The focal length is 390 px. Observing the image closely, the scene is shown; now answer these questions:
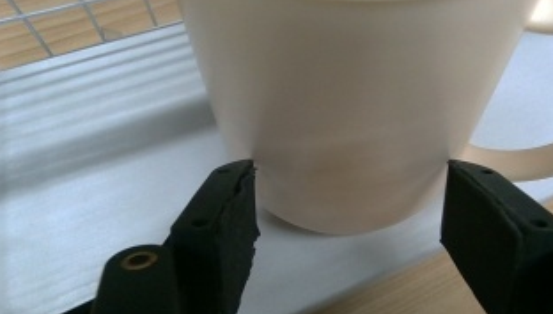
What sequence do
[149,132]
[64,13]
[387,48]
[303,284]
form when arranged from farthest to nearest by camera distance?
[64,13] > [149,132] > [303,284] > [387,48]

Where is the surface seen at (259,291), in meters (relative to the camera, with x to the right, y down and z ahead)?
(-0.005, 0.044, 0.125)

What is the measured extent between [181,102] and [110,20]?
9.2cm

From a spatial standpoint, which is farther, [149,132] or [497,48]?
[149,132]

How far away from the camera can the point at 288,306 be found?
0.399ft

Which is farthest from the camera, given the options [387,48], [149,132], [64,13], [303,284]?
[64,13]

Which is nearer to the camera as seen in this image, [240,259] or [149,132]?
[240,259]

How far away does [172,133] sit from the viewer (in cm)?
16.3

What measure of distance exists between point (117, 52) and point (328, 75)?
150mm

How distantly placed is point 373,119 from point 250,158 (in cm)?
3.2

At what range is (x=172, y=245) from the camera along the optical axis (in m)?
0.069

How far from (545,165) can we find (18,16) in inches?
8.39

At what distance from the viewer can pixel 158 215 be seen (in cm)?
14.3

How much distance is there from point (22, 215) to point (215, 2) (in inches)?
5.06

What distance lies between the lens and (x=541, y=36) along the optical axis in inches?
6.78

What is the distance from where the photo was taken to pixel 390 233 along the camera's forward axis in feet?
0.426

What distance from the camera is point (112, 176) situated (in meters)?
0.155

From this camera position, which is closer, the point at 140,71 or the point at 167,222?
the point at 167,222

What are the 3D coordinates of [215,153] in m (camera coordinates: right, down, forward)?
(-0.024, -0.001, 0.155)

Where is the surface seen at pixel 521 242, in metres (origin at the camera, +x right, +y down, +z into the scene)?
(0.042, 0.015, 0.062)

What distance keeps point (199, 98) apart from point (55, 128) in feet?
0.200

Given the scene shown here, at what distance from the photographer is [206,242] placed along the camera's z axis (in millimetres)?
68

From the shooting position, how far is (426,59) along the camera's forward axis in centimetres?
7.1
